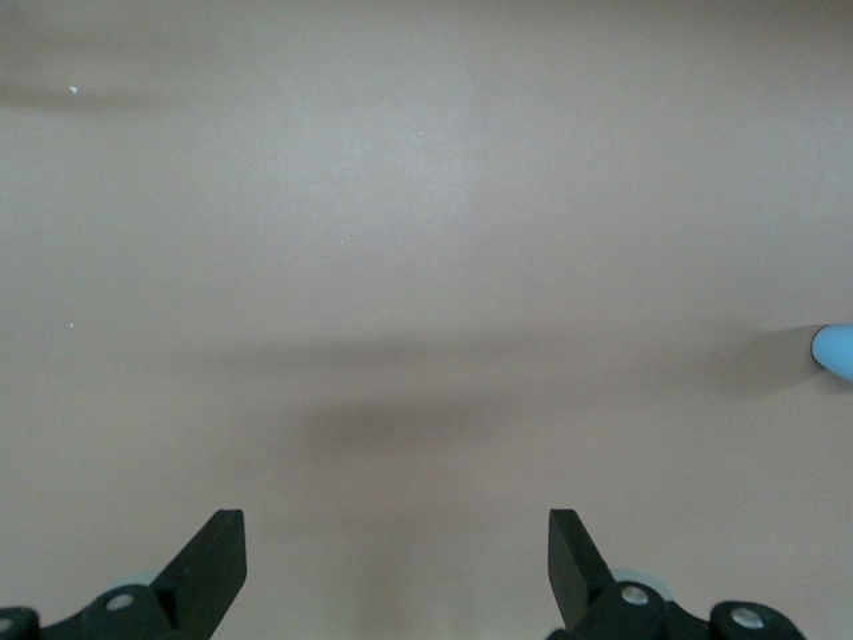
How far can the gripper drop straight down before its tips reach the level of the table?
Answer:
The drop is 443 millimetres.
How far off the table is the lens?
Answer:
It's 592 millimetres up.
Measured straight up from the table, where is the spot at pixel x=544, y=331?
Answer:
It's 0 millimetres up.
